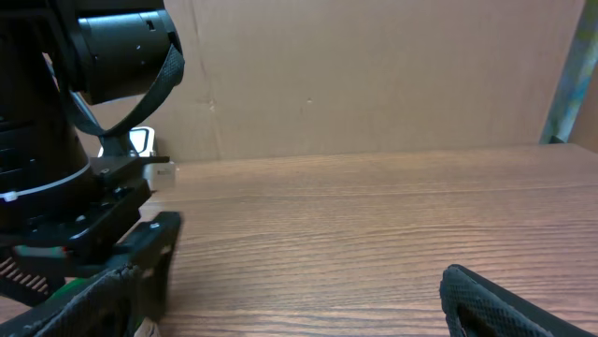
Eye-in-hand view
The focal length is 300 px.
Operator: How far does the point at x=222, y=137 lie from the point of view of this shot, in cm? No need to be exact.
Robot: 63 cm.
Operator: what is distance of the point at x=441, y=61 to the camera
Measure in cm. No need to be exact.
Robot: 56 cm.
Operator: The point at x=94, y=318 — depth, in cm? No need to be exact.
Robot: 7 cm.
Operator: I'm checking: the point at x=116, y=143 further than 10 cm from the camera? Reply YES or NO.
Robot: YES.
